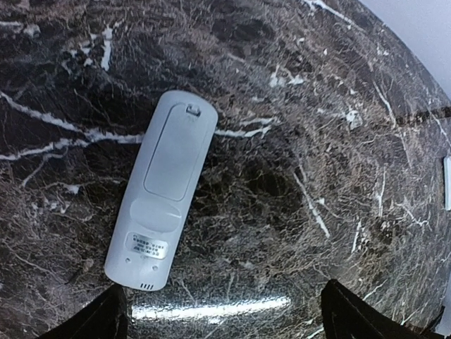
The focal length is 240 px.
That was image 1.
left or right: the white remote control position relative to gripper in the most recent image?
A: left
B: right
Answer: A
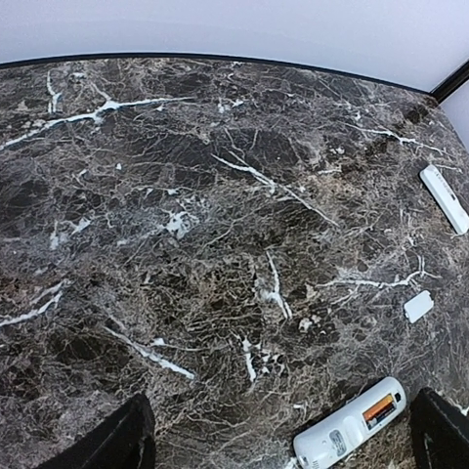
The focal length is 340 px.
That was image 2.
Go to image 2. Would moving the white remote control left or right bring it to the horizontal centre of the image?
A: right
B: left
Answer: B
